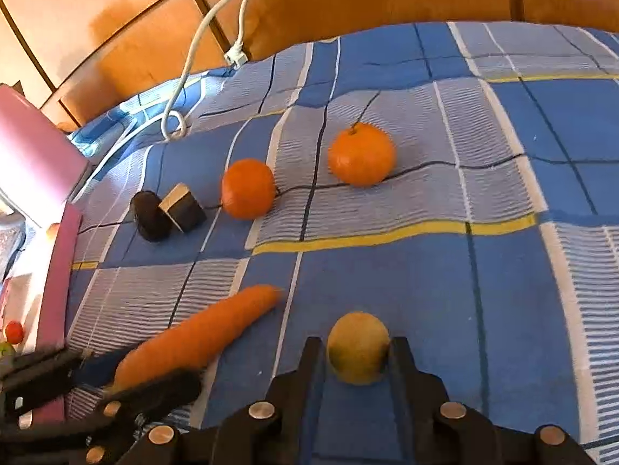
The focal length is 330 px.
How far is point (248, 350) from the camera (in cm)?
15.3
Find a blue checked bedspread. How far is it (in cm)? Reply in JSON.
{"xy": [606, 182], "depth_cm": 15.0}
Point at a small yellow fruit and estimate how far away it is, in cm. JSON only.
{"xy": [359, 348], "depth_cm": 11.6}
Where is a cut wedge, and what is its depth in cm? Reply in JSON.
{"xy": [180, 208], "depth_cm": 20.5}
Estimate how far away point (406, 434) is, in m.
0.076
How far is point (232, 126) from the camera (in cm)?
27.5
